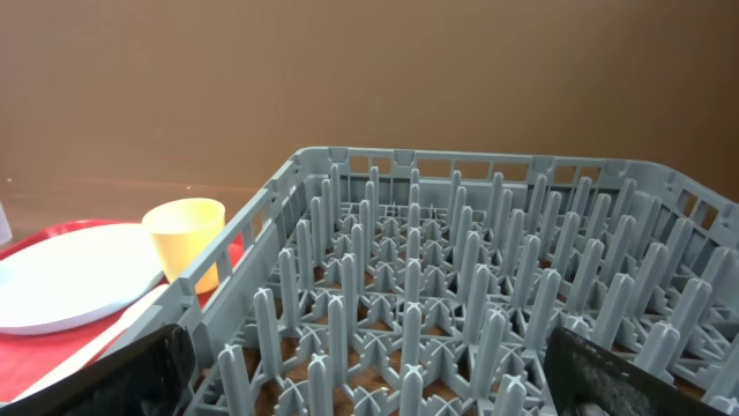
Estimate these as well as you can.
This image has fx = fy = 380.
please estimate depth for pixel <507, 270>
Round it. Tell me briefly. Approximately 42 centimeters.
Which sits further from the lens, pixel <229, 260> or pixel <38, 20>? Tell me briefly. Farther: pixel <38, 20>
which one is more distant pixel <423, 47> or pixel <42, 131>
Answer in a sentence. I think pixel <42, 131>.
